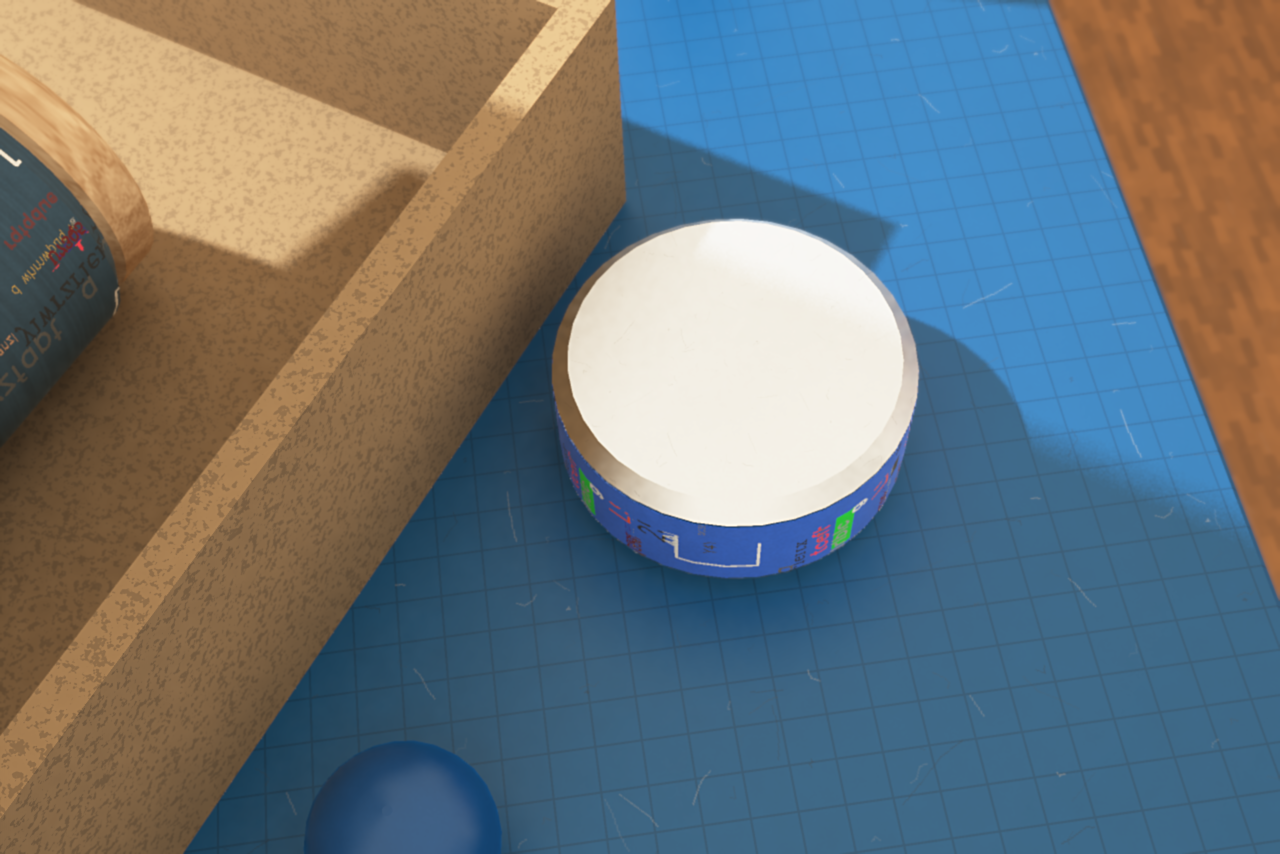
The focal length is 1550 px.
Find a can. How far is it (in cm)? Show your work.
Pixel: (734, 397)
Opposite edges: (554, 399), (916, 399)
Size in the image = 916 - 554 = 362 px
Actual size ~ 8.2 cm
Depth = focal length * actual size / size in the image = 1550 * 8.2 / 362 = 35.1 cm
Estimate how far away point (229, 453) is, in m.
0.301
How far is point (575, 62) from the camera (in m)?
0.357
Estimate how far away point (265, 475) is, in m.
0.302
